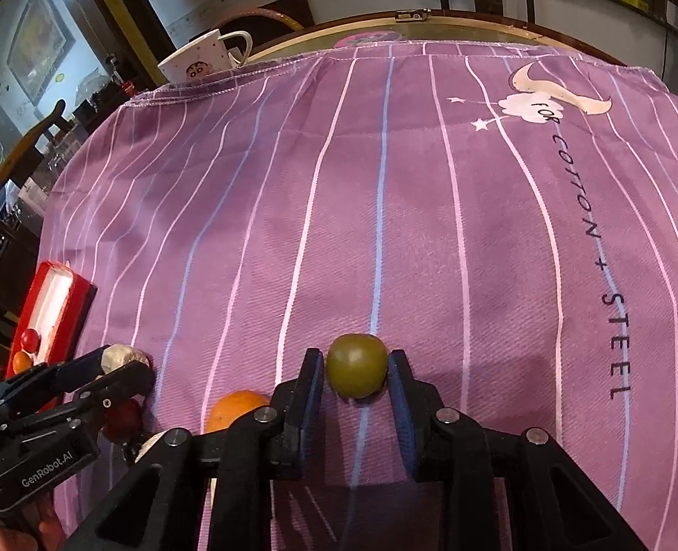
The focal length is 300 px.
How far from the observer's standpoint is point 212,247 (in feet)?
0.617

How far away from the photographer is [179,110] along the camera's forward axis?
33.8 cm

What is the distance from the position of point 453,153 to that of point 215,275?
0.557ft

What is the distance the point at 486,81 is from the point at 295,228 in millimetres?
235

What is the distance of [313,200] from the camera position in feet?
0.591

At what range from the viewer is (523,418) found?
9.4cm

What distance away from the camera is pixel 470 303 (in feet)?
0.406

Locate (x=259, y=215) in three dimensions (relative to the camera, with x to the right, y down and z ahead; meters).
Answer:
(-0.052, -0.039, 0.186)

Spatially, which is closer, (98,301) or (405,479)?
(405,479)

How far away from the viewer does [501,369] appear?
10.6 cm

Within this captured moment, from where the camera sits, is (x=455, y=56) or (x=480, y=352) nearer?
(x=480, y=352)

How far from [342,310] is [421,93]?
0.681 feet

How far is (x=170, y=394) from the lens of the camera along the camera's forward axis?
0.481 feet

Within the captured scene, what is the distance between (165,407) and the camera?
14.4 cm

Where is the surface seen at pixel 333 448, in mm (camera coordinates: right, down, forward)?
(-3, 74, 113)

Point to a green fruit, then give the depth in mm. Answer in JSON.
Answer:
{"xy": [357, 365], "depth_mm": 110}

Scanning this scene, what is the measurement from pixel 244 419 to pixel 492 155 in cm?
18.8

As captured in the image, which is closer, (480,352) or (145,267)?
(480,352)
